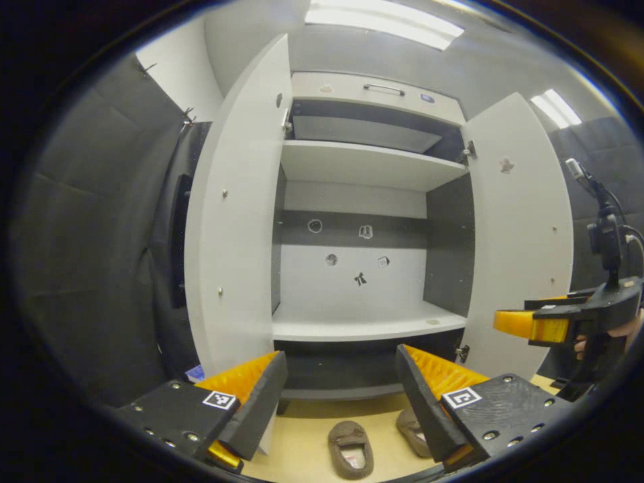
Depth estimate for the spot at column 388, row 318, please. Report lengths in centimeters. 48.0 centimeters.
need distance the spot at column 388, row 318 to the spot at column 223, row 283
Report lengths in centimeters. 42.6 centimeters.
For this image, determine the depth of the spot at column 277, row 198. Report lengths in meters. 0.523 meters.
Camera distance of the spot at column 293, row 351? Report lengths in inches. 24.3 inches.
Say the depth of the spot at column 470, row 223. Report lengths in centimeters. 45.1 centimeters.
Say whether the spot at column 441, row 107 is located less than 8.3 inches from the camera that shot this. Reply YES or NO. NO.
